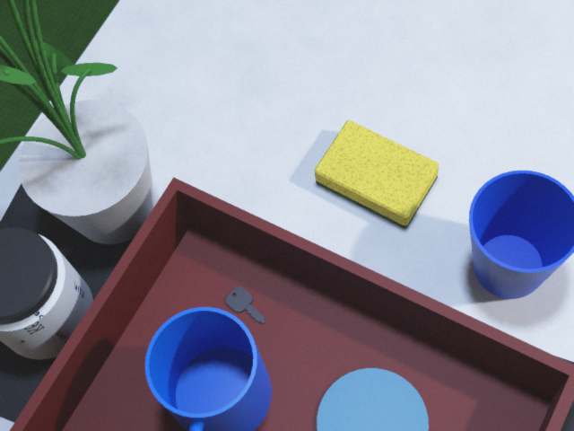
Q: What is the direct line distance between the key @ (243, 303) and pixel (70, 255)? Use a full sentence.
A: distance from the key @ (243, 303) to pixel (70, 255) is roughly 0.177 m
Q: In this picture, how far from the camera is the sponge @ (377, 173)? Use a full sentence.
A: Seen from the camera, the sponge @ (377, 173) lies at a depth of 0.842 m.
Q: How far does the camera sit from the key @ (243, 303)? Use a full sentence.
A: In this image, the depth of the key @ (243, 303) is roughly 0.823 m.
